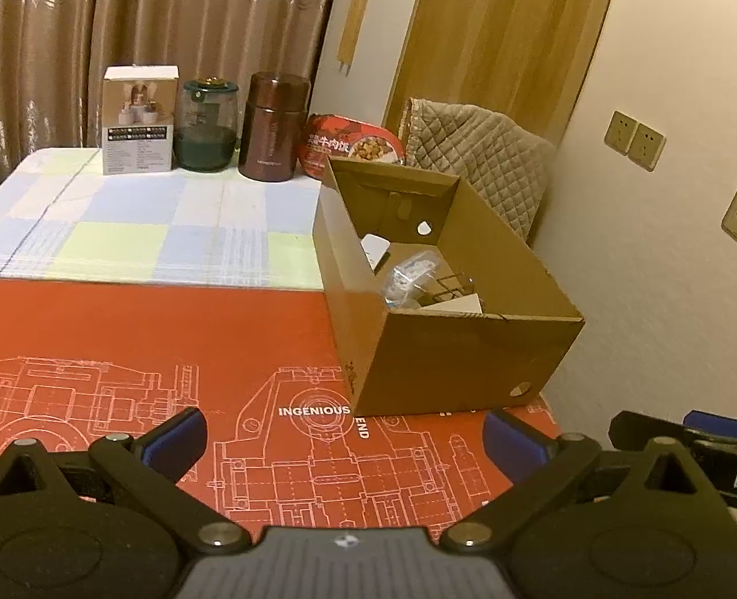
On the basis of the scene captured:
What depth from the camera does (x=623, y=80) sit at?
789 mm

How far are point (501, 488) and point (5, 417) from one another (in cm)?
47.5

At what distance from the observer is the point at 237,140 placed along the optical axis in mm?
752

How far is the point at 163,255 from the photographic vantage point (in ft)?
1.687

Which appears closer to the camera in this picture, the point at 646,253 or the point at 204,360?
the point at 204,360

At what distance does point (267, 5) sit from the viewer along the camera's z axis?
48.73 inches

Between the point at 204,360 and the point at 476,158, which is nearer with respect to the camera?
the point at 204,360

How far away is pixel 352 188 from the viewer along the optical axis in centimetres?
59.9

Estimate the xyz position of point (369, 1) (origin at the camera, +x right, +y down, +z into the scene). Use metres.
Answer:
(0.015, -0.798, 0.939)

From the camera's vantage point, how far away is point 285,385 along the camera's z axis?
41.0 centimetres

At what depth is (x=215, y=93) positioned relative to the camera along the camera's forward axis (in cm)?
64.4

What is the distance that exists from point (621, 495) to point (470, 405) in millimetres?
377

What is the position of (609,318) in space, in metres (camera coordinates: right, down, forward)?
(0.571, 0.042, 0.893)

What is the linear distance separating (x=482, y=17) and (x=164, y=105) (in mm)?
671

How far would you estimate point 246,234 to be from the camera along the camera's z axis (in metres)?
0.597

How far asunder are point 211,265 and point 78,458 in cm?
47.5

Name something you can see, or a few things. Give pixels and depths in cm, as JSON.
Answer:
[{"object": "red mat", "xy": [129, 357], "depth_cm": 37.8}]

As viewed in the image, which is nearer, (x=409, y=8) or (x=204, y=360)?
(x=204, y=360)
